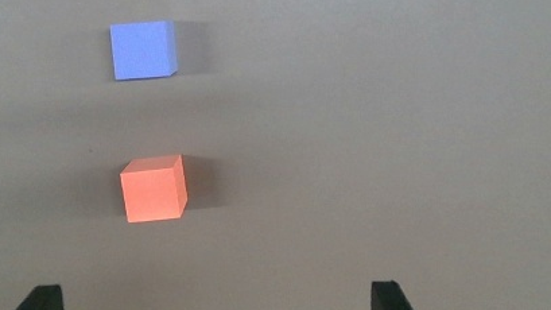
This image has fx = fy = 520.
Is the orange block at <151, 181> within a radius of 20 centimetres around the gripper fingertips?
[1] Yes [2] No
2
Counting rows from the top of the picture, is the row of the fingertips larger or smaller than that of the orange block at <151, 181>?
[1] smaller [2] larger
2
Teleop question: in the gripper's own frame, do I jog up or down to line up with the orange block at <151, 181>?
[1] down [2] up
1
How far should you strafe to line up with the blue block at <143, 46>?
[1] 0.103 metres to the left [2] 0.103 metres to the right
1
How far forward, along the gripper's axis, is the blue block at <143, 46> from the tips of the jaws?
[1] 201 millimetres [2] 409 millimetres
2
